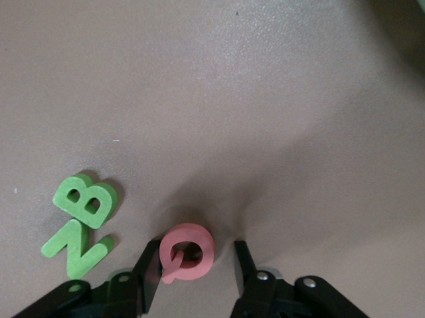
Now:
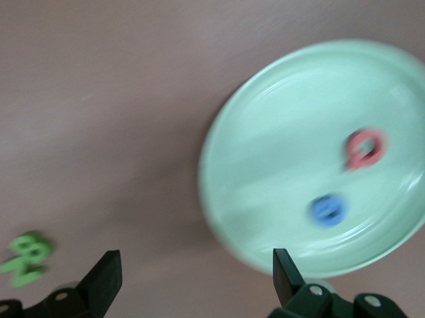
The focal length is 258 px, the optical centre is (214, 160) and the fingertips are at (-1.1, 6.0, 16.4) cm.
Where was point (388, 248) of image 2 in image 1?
out of view
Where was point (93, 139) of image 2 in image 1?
out of view
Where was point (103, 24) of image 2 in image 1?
out of view
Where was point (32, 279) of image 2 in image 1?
[99, 259]
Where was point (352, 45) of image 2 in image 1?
out of view
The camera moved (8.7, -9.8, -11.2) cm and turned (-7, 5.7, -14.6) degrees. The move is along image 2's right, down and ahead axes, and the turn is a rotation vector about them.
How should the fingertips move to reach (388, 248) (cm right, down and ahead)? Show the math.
In image 1: out of view, so can't triangulate
Estimated depth ≈ 22.6 cm
Right of the camera ≈ 15.5 cm
Down from the camera ≈ 7.8 cm
Offset = (right, down, depth) − fingertips = (15.5, 7.8, 22.6) − (-1.1, 6.0, 16.4) = (16.6, 1.8, 6.2) cm
Between the fingers? no
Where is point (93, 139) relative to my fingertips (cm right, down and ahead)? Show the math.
In image 1: out of view, so can't triangulate
Estimated depth ≈ 22.2 cm
Right of the camera = (x − centre x) × depth ÷ focal length = (93 − 214) × 22.2 ÷ 258 = -10.4 cm
Down from the camera = (y − centre y) × depth ÷ focal length = (139 − 160) × 22.2 ÷ 258 = -1.8 cm
Offset = (right, down, depth) − fingertips = (-10.4, -1.8, 22.2) − (-1.1, 6.0, 16.4) = (-9.3, -7.8, 5.8) cm
Between the fingers? no
